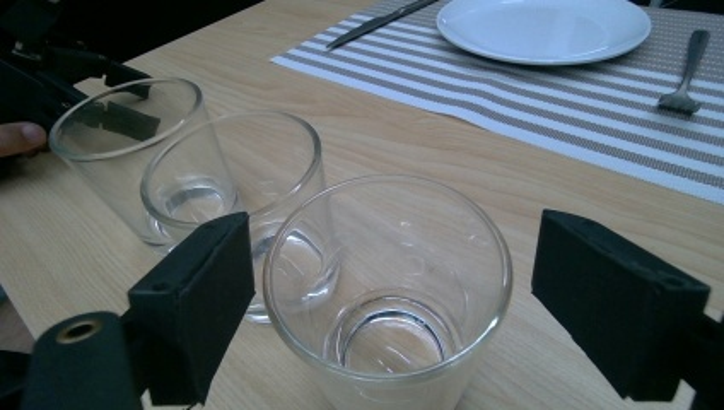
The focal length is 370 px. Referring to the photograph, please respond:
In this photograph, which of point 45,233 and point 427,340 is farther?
point 45,233

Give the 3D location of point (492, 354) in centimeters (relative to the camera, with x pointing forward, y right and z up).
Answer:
(17.1, 6.1, -6.9)

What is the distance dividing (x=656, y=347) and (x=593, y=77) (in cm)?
33.2

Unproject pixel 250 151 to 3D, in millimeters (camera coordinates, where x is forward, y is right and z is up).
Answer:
(192, -57, 29)

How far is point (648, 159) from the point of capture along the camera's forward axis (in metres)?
0.249

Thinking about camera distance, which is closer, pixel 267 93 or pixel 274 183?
pixel 274 183

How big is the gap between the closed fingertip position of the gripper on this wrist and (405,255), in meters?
0.053

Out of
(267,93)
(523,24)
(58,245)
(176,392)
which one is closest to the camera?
(176,392)

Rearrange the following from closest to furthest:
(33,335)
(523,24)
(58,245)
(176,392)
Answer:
(176,392), (33,335), (58,245), (523,24)

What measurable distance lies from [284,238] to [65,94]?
0.261 metres

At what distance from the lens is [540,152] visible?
26.3cm

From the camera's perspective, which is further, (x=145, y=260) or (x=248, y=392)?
(x=145, y=260)

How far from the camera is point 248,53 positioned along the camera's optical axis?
0.426 metres

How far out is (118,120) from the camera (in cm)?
20.3

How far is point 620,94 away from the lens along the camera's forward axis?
0.303m

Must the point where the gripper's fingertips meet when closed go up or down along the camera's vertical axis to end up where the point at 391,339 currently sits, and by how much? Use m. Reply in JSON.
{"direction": "down", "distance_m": 0.054}

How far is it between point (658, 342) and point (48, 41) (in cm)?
41.1

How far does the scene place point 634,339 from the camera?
67 mm

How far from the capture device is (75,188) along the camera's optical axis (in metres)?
0.277

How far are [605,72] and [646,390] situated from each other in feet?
1.133

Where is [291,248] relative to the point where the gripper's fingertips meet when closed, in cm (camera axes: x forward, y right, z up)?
(1.3, -3.2, -0.6)

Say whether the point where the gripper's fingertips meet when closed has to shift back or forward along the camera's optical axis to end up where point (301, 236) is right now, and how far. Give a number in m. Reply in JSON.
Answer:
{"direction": "forward", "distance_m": 0.026}

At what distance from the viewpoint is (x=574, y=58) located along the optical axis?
0.317m

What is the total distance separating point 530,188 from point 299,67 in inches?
10.41

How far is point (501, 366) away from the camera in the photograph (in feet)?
0.547

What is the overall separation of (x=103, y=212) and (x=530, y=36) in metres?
0.419

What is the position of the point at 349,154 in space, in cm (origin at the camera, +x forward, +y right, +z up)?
(28.1, -0.9, 3.9)
